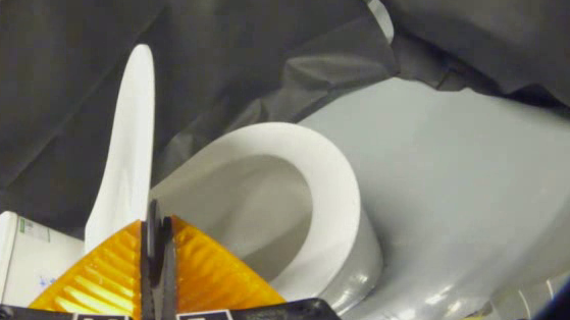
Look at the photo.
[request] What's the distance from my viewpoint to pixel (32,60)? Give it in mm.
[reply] 662 mm
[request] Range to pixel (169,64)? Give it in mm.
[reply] 929 mm
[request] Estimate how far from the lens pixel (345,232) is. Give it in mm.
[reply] 389 mm
